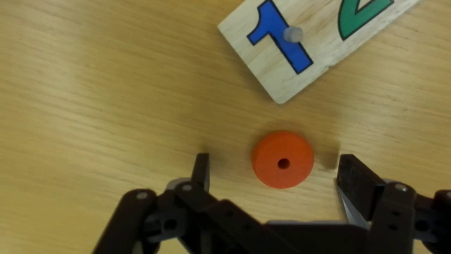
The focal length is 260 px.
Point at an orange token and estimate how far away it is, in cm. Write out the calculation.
Location: (282, 151)
Opposite edges: (261, 180), (304, 138)
Apparent size = √((304 − 261)² + (180 − 138)²) = 60 px
True size ≈ 3.7 cm
Distance = focal length × true size / apparent size = 260 × 3.7 / 60 = 16.0 cm
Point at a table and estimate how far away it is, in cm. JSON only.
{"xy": [105, 106], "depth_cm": 15.0}
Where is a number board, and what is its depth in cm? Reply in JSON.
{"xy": [319, 41], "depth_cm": 12.9}
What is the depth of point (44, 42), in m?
0.137
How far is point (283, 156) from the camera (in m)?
0.154
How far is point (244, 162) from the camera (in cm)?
16.5
